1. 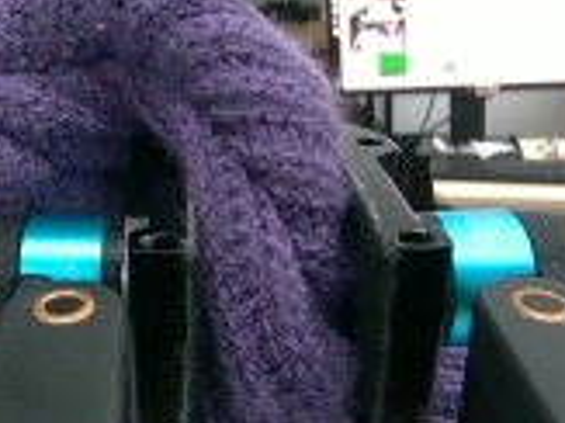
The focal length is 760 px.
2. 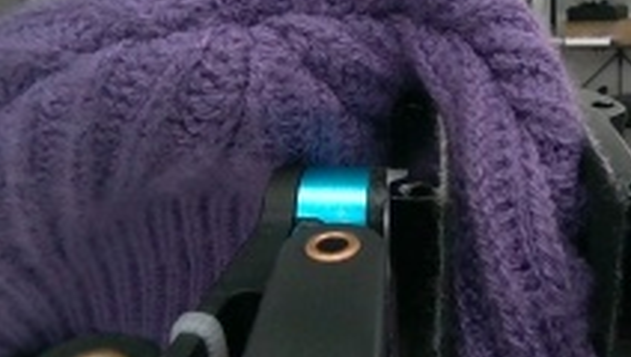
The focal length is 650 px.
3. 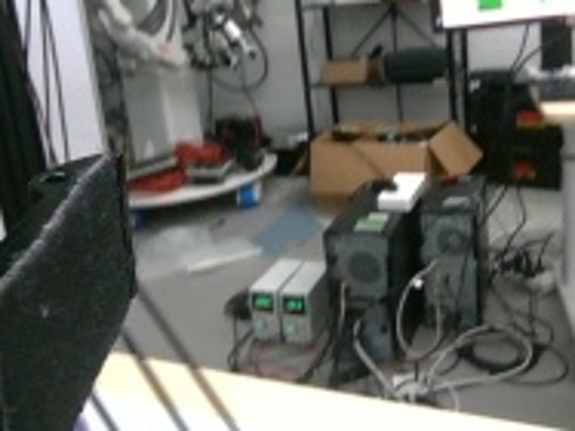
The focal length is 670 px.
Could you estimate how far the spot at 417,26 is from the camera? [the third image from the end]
roughly 171.6 centimeters

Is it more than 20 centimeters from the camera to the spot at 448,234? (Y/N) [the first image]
N

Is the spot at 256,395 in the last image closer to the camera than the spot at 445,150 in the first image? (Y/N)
Y

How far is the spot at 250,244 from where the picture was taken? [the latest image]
roughly 256.6 centimeters

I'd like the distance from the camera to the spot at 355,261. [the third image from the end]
roughly 9.3 centimeters

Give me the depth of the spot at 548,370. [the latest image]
roughly 160.0 centimeters

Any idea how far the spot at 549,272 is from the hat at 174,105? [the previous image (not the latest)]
roughly 6.0 centimeters

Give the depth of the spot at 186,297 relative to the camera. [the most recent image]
roughly 221.4 centimeters

